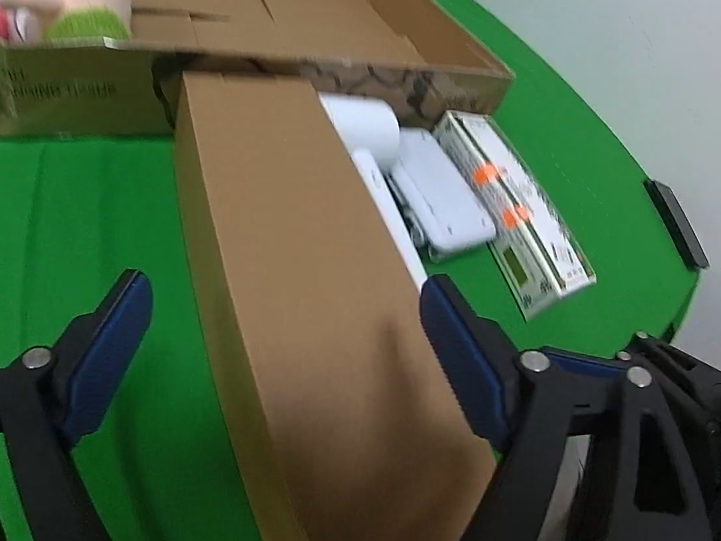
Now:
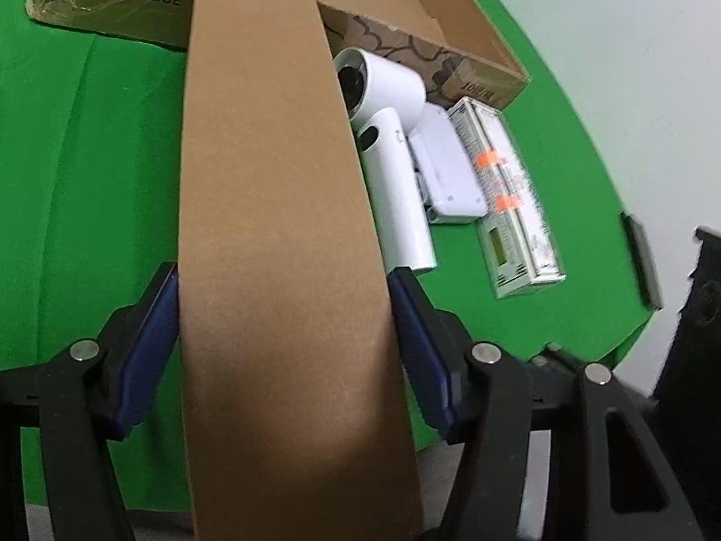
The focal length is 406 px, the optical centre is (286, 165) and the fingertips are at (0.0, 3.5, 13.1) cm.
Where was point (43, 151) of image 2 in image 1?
[4, 269]
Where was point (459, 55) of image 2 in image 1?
[427, 72]
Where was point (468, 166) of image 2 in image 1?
[466, 187]
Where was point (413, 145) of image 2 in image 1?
[398, 182]
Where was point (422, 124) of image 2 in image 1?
[404, 155]
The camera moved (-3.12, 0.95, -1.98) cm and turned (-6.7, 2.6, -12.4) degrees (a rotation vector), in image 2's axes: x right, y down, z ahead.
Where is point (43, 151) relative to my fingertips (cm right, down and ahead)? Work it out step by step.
Match in image 1: (4, 269)
Lens distortion: too large to triangulate
Estimated depth ~ 18.2 cm
Right of the camera ~ -12.6 cm
Down from the camera ~ -0.8 cm
Offset = (right, down, depth) - fingertips = (-12.6, -0.8, 18.2) - (0.0, 3.5, 13.1) = (-12.6, -4.3, 5.1) cm
Is that point where the fingertips would close? no
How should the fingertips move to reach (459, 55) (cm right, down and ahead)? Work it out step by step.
Match in image 1: (427, 72)
Lens distortion: too large to triangulate
Estimated depth ~ 30.3 cm
Right of the camera ~ 14.2 cm
Down from the camera ~ -9.0 cm
Offset = (right, down, depth) - fingertips = (14.2, -9.0, 30.3) - (0.0, 3.5, 13.1) = (14.2, -12.5, 17.2) cm
Is that point where the fingertips would close? no
